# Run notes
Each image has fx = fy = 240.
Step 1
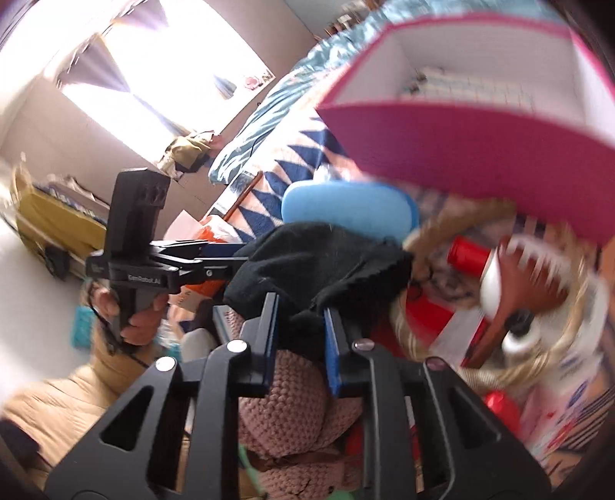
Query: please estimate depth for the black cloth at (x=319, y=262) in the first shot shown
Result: It's 154 mm away.
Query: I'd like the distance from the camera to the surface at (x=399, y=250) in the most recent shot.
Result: It's roughly 134 mm from the lens.
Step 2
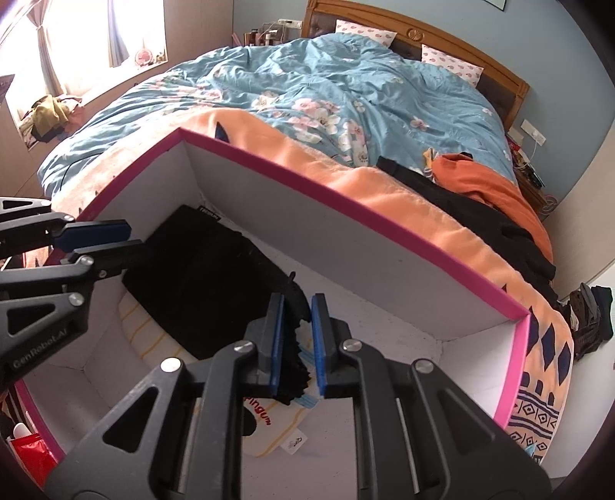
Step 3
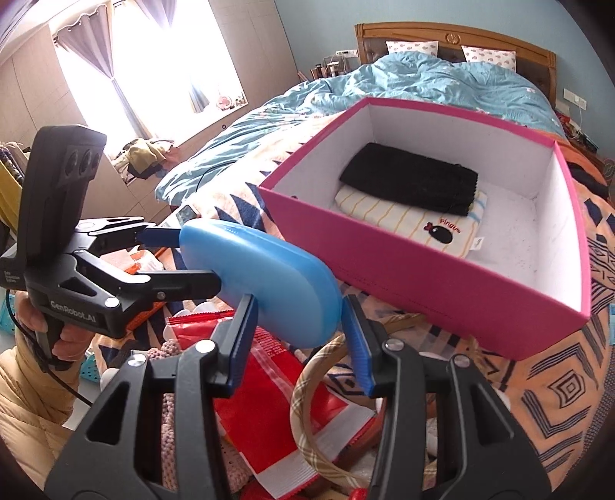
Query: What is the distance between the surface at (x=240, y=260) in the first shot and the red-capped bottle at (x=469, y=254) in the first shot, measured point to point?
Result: Approximately 177 mm.
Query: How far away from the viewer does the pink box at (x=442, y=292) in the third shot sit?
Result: Estimated at 139 mm.
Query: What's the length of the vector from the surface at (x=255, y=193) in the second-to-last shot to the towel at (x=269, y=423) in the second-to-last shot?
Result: ~170 mm
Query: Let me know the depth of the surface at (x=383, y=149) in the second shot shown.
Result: Roughly 538 mm.
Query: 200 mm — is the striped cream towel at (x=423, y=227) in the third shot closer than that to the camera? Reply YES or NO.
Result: NO
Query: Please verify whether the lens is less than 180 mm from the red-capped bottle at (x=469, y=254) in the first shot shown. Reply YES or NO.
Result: YES
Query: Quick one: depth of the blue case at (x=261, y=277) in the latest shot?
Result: 119 mm or so.
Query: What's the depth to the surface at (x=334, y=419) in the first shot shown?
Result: 104 mm.
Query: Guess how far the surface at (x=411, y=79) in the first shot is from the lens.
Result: Close to 272 mm.
